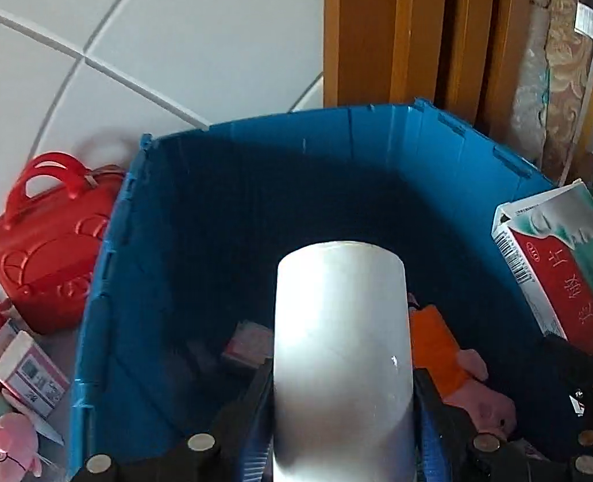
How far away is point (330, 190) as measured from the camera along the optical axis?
539 millimetres

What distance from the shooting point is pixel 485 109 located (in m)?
0.731

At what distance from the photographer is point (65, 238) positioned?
47.3 cm

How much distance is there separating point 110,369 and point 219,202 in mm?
363

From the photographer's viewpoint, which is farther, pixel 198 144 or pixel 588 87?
pixel 588 87

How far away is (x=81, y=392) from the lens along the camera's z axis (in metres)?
0.140

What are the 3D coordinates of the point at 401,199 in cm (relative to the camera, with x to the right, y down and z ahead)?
(16.8, -7.0, 55.2)

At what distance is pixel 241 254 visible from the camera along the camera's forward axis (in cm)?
55.9

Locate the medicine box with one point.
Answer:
(577, 282)

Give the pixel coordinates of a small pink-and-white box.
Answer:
(31,377)

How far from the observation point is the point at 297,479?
8.6 cm

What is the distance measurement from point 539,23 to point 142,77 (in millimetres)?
934

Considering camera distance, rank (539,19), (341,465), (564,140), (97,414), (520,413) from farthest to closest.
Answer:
1. (564,140)
2. (539,19)
3. (520,413)
4. (97,414)
5. (341,465)

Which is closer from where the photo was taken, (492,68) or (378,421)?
(378,421)

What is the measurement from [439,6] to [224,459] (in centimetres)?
71.7

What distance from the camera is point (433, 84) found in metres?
0.618

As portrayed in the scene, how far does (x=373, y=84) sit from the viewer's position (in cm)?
62.0

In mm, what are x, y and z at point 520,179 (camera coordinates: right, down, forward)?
(230, -71, 312)

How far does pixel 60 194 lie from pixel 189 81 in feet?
0.984
